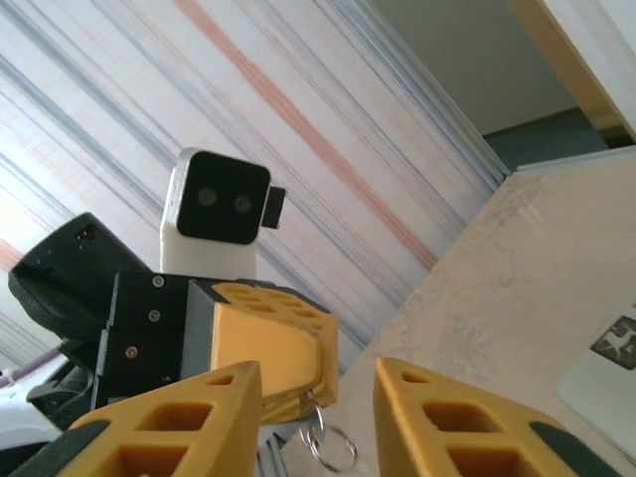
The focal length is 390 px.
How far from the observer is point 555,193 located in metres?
0.656

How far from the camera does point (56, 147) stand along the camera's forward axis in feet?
2.166

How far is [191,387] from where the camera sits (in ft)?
0.251

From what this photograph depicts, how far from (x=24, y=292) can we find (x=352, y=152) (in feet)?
2.139

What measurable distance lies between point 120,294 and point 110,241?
0.086 m

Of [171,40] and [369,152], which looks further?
[369,152]

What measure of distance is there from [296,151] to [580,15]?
49.8cm

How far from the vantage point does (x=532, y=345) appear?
469mm

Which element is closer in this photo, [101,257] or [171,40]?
[101,257]

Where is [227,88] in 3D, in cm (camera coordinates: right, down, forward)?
(-16.5, -27.4, 72.7)

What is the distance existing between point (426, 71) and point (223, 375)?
843mm

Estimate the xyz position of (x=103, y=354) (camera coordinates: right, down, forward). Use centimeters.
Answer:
(-8.7, 4.8, 15.9)

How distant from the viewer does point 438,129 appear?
0.840 metres

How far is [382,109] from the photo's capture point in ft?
2.645

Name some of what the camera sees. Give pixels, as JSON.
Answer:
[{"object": "small key ring", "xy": [333, 448]}]

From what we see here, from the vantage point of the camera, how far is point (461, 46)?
2.688 meters

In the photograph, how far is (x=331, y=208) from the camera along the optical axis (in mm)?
790

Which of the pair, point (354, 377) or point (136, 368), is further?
point (354, 377)
